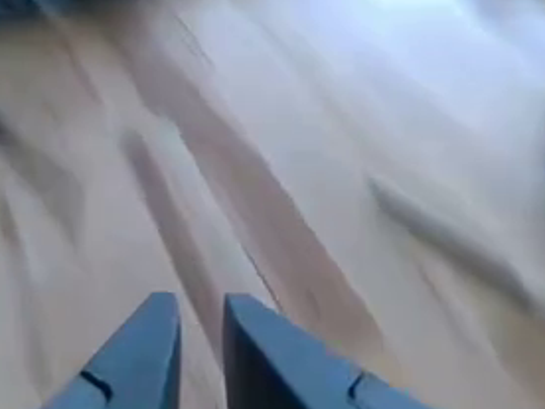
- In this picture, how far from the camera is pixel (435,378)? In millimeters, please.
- 338 millimeters.
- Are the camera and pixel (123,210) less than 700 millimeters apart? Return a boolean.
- True
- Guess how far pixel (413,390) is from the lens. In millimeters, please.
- The camera is 333 millimeters from pixel (413,390).
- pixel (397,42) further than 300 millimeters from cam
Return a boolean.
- True
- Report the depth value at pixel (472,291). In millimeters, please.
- About 373 millimeters.
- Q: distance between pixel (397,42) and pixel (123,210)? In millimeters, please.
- It comes to 264 millimeters.
